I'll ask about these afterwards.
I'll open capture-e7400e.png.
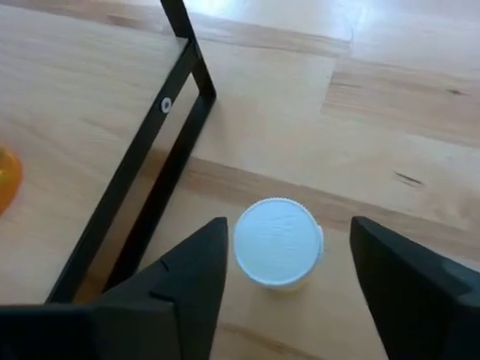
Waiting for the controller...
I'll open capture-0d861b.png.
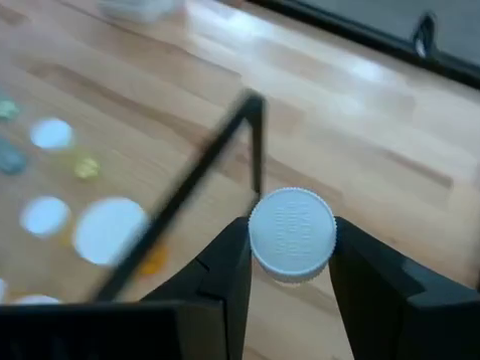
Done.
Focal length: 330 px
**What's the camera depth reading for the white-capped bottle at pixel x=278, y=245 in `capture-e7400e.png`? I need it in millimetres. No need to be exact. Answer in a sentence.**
It's roughly 97 mm from the lens.

